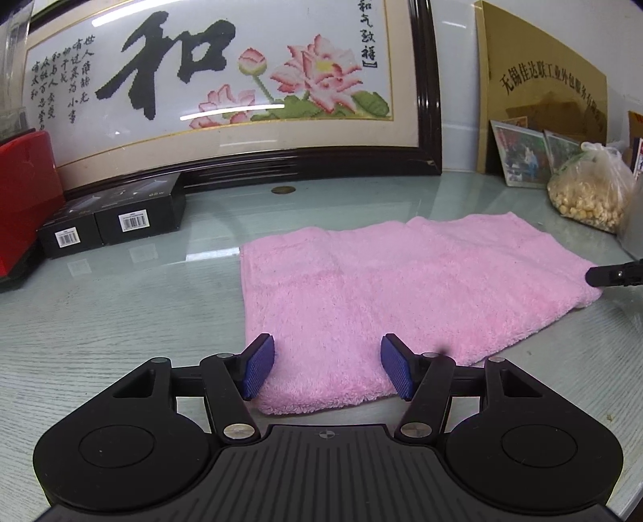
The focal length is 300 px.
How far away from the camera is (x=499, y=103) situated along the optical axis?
1.545 ft

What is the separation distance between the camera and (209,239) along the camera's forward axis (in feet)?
0.971

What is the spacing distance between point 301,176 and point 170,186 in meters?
0.202

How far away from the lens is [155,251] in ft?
0.906

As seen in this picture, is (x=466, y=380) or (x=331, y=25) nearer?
(x=466, y=380)

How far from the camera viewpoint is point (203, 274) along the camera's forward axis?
0.245 m

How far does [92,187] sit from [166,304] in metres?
0.335

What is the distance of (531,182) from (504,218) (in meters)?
0.316

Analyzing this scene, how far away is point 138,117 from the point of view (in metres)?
0.350

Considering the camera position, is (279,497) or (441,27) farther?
(441,27)

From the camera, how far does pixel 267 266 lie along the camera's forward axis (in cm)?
21.7

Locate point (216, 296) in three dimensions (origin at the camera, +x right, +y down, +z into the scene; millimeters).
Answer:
(-86, 20, 222)

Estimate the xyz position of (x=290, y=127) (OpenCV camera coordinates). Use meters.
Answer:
(-0.056, -0.218, 0.415)

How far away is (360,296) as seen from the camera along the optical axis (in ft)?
0.608

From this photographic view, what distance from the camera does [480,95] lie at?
0.474m

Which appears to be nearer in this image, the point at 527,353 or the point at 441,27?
the point at 527,353

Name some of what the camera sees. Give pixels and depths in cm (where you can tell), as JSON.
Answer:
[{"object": "gold plaque", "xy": [539, 80], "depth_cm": 45.3}, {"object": "pink fluffy towel", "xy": [394, 289], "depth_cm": 19.1}, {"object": "red box", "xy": [24, 201]}, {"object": "large framed embroidery", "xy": [225, 92], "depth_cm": 37.2}]

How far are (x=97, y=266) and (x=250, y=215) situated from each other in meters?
0.191
